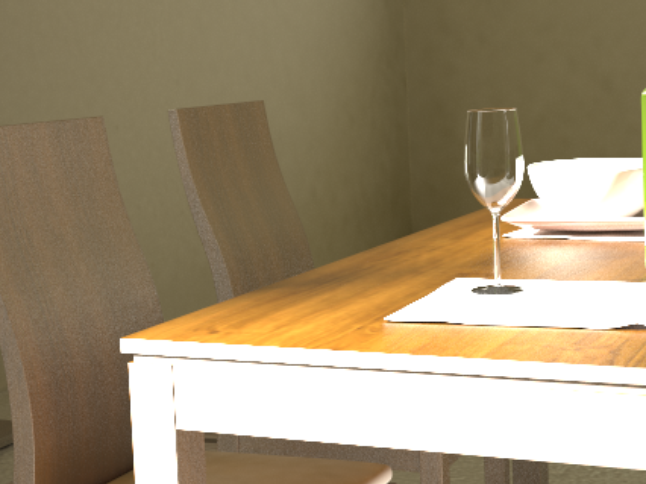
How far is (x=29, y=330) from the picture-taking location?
6.34 ft

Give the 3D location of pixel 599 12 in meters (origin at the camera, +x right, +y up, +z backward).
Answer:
(1.52, 1.26, -7.28)

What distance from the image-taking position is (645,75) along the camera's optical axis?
7.22m

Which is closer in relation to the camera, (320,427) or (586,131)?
(320,427)

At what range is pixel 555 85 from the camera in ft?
24.5

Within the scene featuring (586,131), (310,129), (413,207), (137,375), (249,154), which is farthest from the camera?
(413,207)

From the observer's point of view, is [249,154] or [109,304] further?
[249,154]

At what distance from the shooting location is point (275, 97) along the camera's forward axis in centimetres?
641

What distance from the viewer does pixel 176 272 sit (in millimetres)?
5681

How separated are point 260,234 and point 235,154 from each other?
0.54 feet

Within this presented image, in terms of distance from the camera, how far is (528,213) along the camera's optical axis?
2.31 metres

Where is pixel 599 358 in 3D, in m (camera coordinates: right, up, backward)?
(0.27, -0.12, -1.33)

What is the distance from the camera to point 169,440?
1.54m

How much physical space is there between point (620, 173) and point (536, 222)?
157 millimetres

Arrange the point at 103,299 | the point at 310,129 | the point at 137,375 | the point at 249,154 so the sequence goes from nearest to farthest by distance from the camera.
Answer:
1. the point at 137,375
2. the point at 103,299
3. the point at 249,154
4. the point at 310,129

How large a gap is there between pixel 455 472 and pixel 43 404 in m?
1.82

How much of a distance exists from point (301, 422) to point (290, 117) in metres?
5.15

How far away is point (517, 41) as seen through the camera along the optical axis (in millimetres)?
7512

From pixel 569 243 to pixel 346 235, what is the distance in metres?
5.04

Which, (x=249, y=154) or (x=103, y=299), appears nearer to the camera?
(x=103, y=299)

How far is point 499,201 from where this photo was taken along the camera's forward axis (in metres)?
1.68

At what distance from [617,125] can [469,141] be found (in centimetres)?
586

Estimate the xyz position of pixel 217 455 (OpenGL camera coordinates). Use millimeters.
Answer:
(-165, -336, -2157)
